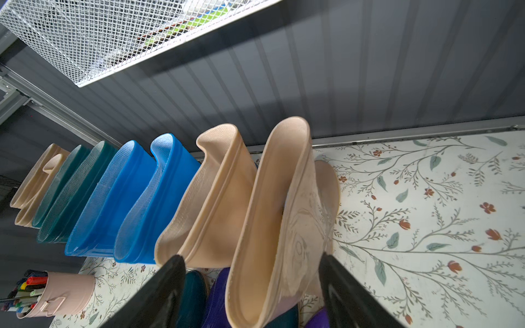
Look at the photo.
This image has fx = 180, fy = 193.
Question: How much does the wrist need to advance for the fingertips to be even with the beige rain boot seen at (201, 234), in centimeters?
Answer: 6.7 centimeters.

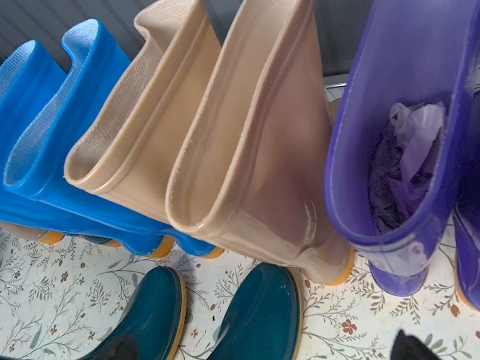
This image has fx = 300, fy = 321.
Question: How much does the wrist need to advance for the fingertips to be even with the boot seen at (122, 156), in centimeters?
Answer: 10.9 centimeters.

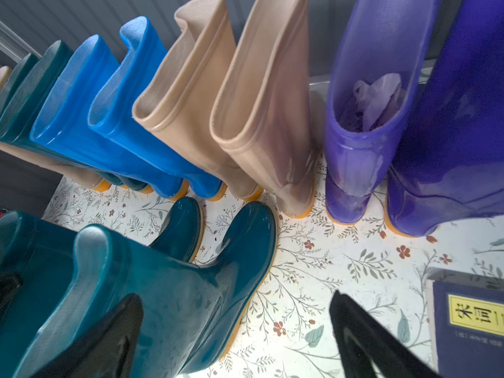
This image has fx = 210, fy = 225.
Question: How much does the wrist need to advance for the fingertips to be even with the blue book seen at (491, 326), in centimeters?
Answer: 8.6 centimeters.

